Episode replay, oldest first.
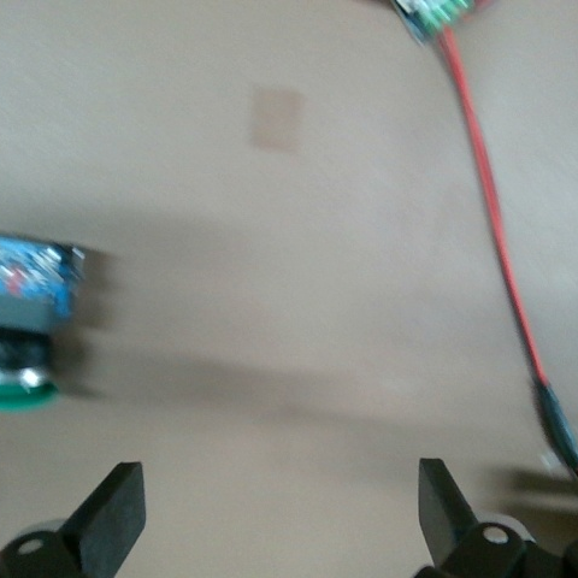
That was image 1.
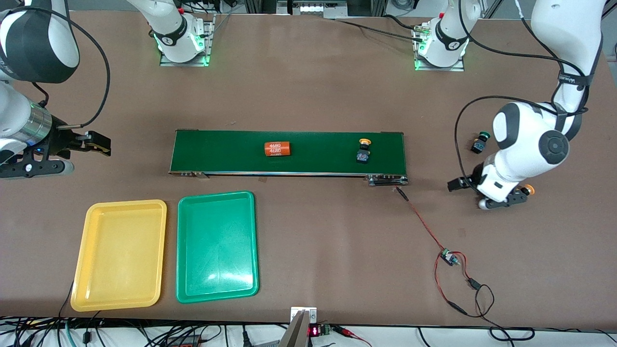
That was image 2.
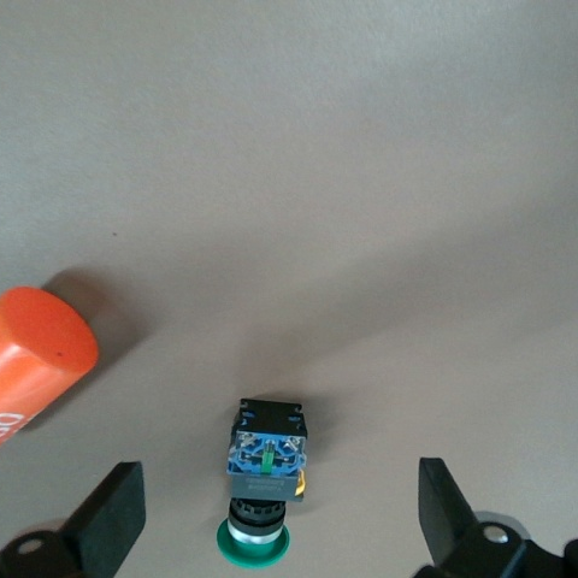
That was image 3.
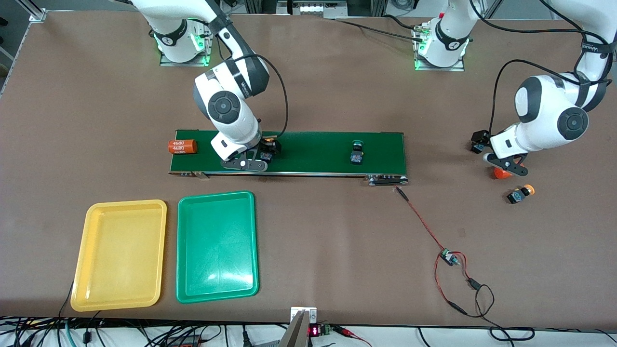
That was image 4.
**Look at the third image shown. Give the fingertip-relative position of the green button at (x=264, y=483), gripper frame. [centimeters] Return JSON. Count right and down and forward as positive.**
{"right_cm": -1.3, "down_cm": 3.2, "forward_cm": 5.4}

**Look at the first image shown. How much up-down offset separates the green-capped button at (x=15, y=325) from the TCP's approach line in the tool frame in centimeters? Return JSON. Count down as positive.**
{"down_cm": -4.4}

